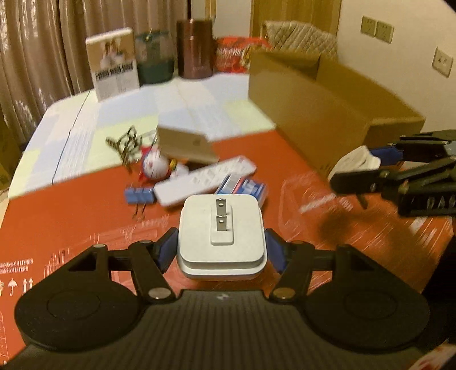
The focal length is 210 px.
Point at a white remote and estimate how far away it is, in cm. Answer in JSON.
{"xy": [205, 179], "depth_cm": 28.5}
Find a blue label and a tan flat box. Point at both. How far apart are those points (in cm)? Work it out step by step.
Blue label: pixel (245, 188), depth ≈ 25.5 cm
Tan flat box: pixel (185, 144), depth ≈ 31.5 cm
Offset across the image ≈ 10.5 cm
Depth offset = 31.5 − 25.5 = 6.0 cm
Total distance = √(offset across the image² + depth offset²) = √(10.5² + 6.0²) = 12.1 cm
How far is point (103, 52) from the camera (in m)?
0.416
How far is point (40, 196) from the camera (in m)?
0.271
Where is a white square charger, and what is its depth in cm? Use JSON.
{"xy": [221, 233], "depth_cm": 13.1}
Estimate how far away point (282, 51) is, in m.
0.426
